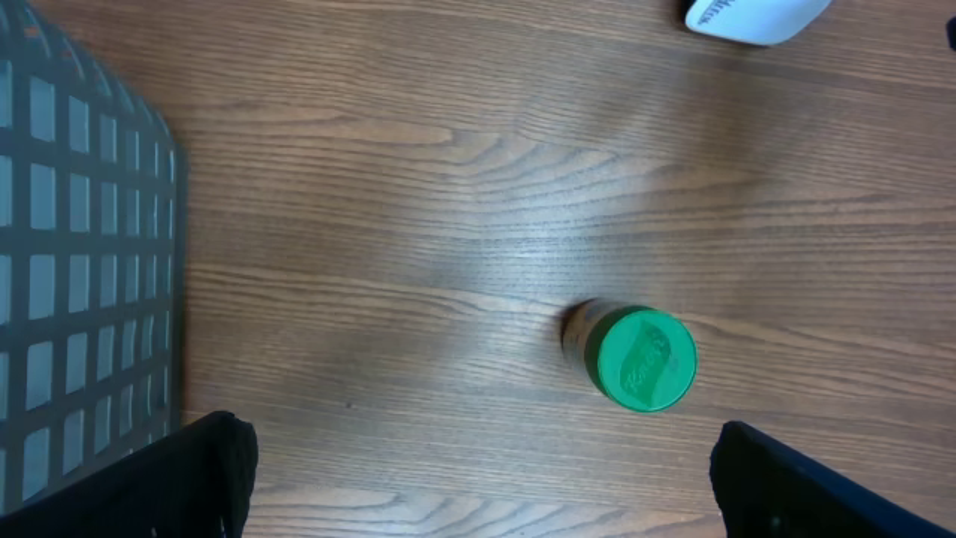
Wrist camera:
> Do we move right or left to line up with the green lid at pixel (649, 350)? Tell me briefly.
Pretty sure it's right.
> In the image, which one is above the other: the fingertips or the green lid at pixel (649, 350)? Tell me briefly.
In the image, the green lid at pixel (649, 350) is above the fingertips.
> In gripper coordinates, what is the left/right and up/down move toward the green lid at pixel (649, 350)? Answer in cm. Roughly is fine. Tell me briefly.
Move 11 cm right and 11 cm down.
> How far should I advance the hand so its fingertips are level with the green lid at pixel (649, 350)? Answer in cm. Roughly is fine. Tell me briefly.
18 cm.
